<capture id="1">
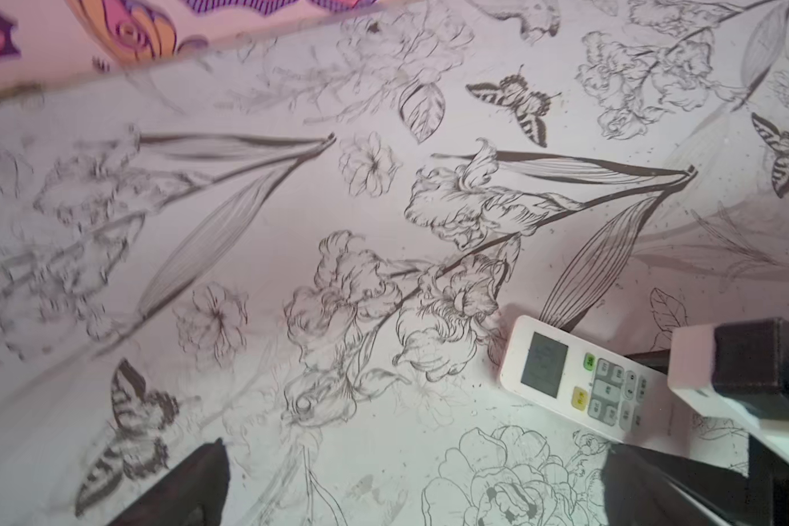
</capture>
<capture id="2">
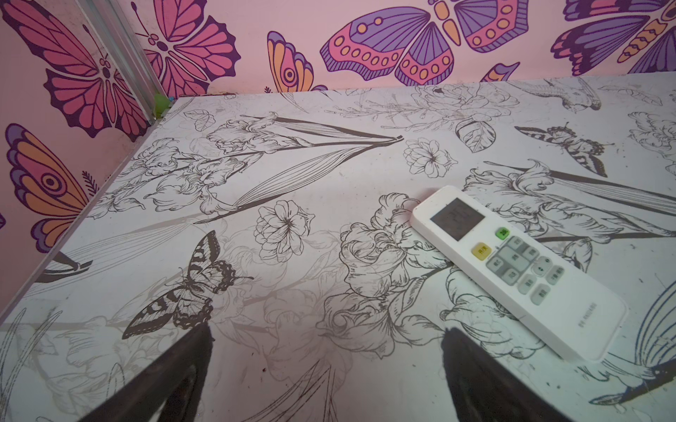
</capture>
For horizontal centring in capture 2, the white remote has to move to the left.
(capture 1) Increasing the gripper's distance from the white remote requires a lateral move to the left.
